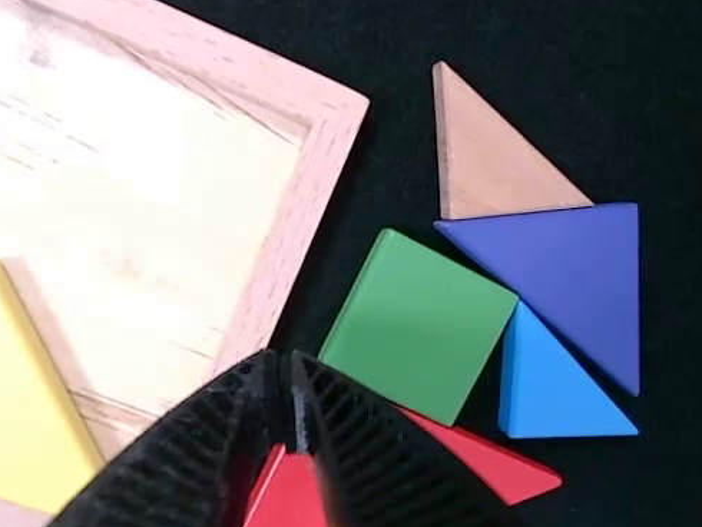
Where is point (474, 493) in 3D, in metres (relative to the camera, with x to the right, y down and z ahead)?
(0.018, 0.033, 0.092)

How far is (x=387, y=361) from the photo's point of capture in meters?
0.154

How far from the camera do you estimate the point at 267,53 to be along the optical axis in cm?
14.4

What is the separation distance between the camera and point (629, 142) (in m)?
0.165

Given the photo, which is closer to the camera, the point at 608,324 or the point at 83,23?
the point at 83,23

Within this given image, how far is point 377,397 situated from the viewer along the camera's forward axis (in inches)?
4.61

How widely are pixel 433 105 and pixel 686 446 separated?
0.372 ft

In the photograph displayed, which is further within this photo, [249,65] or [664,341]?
[664,341]

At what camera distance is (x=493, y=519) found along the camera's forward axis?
0.087 meters

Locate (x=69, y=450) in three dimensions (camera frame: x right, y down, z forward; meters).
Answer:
(-0.063, 0.042, 0.144)

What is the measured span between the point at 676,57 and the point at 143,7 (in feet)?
0.415

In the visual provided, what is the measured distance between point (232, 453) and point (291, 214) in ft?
0.209

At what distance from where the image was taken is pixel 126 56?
0.144 metres

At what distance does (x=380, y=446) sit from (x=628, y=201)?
101 millimetres

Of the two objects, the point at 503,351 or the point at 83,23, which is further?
the point at 503,351

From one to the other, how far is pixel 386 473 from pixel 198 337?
0.070 m

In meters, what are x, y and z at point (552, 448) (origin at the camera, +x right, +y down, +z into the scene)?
(0.053, 0.049, 0.171)

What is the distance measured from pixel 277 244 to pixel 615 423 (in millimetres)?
96

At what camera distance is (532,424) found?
163mm

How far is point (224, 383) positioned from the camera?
0.395 ft

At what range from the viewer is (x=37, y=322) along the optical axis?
146 mm
